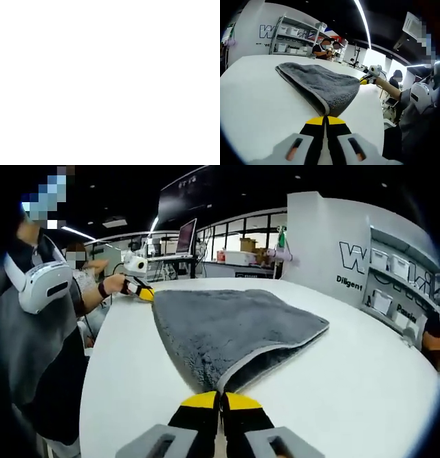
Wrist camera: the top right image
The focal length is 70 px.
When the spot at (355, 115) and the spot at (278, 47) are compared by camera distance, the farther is the spot at (278, 47).
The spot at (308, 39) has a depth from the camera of 116.3 inches.
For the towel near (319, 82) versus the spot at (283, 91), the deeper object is the towel near (319, 82).
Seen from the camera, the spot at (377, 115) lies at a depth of 7.1 inches.
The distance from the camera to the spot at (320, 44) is 64.1 inches.
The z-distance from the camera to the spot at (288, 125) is 3.6 inches.
